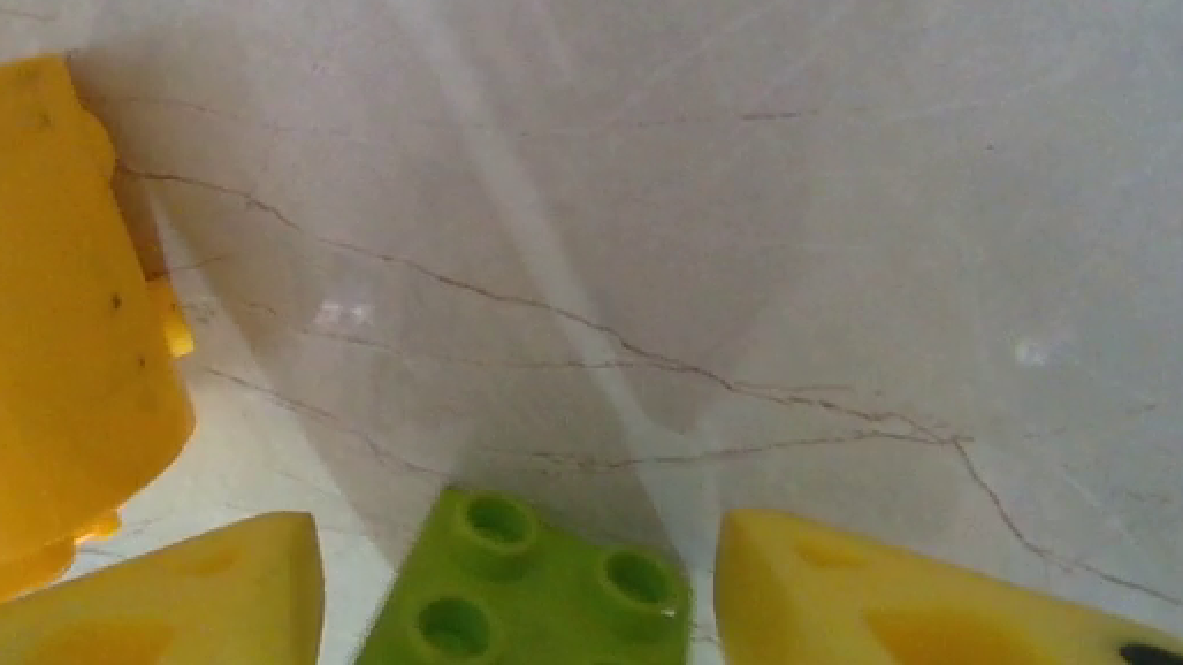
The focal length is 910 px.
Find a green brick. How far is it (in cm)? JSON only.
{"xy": [525, 645], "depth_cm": 8.6}
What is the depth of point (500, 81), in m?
0.09
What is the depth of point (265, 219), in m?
0.10
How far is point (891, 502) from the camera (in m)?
0.09
